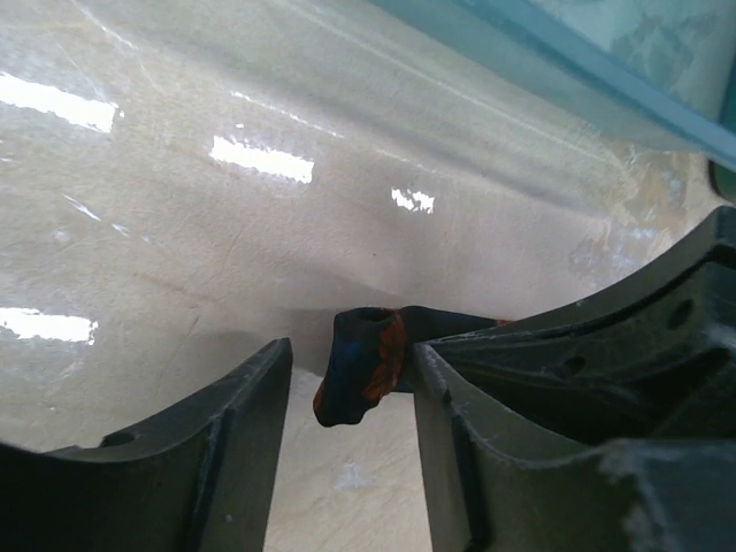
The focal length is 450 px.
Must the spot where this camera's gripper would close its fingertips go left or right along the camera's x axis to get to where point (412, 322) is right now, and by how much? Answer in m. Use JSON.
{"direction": "right", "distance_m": 0.023}

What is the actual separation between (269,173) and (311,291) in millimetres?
47

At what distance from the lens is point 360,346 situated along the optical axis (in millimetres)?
133

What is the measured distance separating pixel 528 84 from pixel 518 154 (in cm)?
3.1

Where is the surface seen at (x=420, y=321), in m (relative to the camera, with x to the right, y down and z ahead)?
(0.019, 0.017, 0.187)

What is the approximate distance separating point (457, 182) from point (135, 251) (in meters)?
0.130

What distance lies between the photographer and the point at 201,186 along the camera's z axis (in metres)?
0.153

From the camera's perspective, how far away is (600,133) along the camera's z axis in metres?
0.228

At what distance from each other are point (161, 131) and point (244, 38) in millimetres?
43

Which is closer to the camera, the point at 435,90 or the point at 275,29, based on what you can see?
the point at 275,29

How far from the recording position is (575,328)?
134 mm

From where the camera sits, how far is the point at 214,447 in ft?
0.252

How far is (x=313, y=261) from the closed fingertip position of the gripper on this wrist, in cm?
4.3

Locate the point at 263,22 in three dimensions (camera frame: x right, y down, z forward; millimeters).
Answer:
(-39, -89, 154)

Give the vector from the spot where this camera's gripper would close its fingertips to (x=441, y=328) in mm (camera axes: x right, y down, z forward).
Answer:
(36, -4, 42)

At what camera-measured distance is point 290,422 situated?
0.178 m

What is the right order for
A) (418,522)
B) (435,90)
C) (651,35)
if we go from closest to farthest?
(435,90) < (418,522) < (651,35)

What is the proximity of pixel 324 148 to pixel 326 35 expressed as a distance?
0.041m

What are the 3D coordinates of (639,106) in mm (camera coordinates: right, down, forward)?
(75, -49, 126)

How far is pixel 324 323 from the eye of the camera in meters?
0.179

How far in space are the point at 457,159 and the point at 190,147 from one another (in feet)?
0.354

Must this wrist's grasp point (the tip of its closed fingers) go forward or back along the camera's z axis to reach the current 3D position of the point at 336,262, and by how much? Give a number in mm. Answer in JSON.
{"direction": "forward", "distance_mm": 29}

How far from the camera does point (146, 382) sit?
0.154 meters

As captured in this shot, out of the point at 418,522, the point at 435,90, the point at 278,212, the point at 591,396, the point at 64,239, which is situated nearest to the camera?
the point at 591,396

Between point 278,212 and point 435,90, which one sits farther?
point 435,90

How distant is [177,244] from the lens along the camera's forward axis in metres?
0.152

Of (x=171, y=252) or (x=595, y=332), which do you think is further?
(x=171, y=252)
